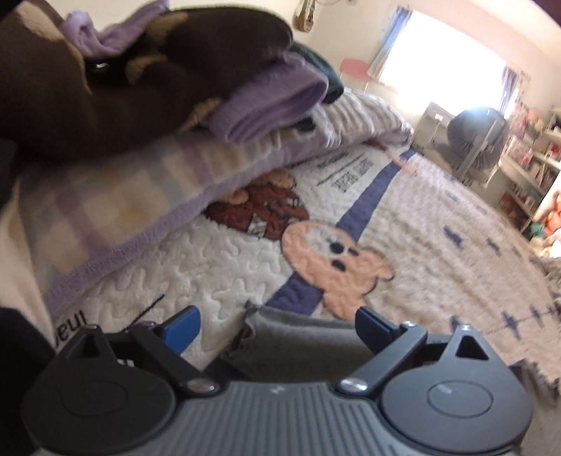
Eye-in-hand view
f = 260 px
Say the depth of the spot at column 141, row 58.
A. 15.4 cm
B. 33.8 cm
A. 15.4 cm
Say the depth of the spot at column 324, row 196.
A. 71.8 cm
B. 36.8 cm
B. 36.8 cm
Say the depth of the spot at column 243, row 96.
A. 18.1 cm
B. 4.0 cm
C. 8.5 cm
A. 18.1 cm
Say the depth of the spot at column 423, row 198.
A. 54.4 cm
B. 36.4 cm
A. 54.4 cm
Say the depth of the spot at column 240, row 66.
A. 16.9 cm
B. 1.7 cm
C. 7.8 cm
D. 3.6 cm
A. 16.9 cm
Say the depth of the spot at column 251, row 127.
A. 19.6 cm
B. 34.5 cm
A. 19.6 cm
